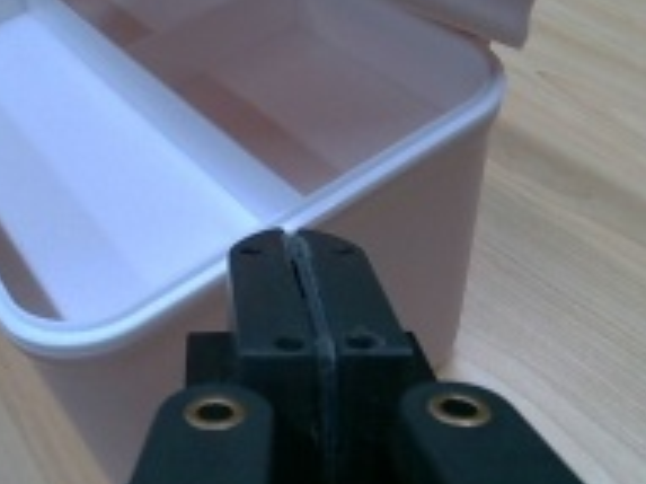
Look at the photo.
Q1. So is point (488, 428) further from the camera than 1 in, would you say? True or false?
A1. True.

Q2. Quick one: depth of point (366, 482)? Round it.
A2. 8 cm.

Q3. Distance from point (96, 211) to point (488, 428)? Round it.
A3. 18 cm.

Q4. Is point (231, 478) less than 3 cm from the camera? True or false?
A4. False.

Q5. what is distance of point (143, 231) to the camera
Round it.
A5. 22 cm.

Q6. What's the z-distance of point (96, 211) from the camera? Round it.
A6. 22 cm.

